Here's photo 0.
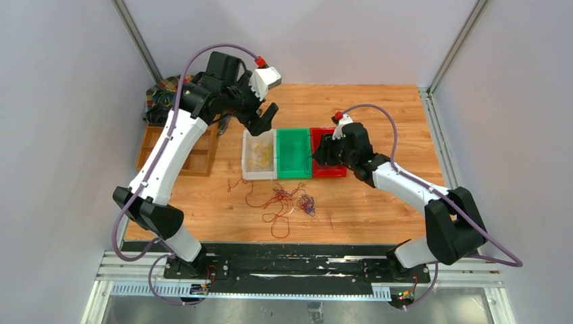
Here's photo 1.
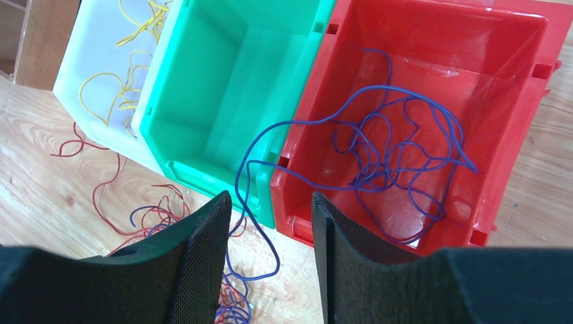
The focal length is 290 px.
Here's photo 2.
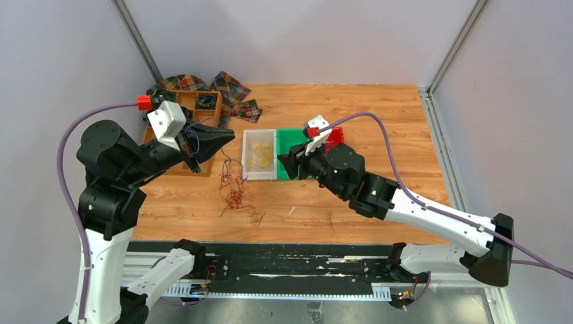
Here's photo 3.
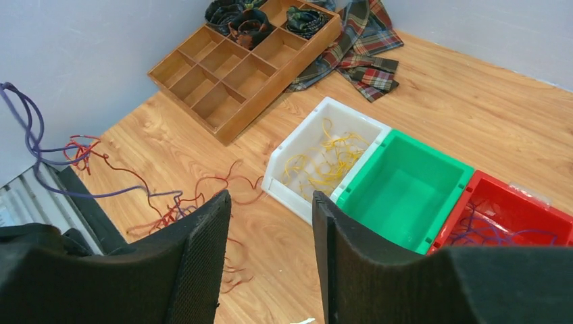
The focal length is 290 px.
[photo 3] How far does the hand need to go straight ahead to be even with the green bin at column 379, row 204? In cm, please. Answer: About 16.0 cm.
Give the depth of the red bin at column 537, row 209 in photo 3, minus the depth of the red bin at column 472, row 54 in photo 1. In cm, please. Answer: 15.2 cm.
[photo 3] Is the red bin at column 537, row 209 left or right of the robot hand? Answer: Right.
